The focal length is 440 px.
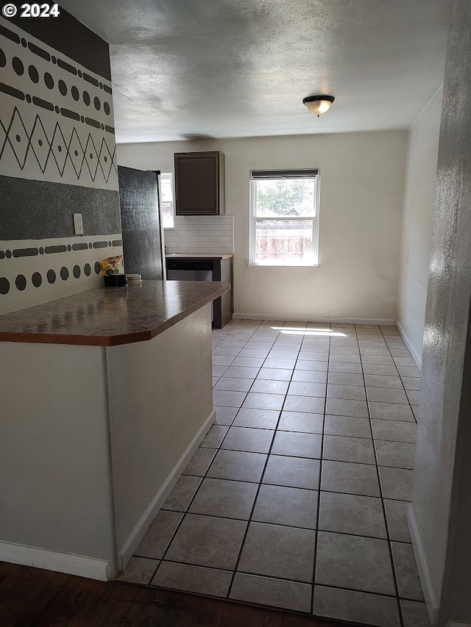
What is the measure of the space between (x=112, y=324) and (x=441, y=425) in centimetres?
124

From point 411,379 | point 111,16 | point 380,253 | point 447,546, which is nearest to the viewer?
point 447,546

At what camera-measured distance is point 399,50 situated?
2.84 metres

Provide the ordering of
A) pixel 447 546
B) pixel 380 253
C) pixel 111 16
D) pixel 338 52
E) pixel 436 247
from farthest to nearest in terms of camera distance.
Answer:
pixel 380 253, pixel 338 52, pixel 111 16, pixel 436 247, pixel 447 546

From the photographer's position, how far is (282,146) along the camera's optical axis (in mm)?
5664

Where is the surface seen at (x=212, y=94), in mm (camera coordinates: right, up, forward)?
(-197, 1863, 3766)

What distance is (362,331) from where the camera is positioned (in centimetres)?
550

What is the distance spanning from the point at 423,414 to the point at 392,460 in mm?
857

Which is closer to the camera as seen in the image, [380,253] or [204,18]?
[204,18]

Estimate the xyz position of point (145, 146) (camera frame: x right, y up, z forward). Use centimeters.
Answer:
(-123, 228, 604)

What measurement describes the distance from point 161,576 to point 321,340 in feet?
12.2

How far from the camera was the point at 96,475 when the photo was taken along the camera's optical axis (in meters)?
1.67

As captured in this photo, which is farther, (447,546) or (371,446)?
(371,446)

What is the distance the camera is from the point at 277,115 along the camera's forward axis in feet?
14.9

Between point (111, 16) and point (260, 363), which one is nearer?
point (111, 16)

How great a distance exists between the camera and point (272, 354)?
4.59 m

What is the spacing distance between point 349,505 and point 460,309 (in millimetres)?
1236

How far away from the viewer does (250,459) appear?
2564 millimetres

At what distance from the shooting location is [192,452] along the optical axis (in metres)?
2.59

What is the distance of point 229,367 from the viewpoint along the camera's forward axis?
4.21 m

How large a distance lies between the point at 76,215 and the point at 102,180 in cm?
39

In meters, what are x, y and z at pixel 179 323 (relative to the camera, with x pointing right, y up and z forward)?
(-0.30, -0.05, 2.36)

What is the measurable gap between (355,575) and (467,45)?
1871 mm
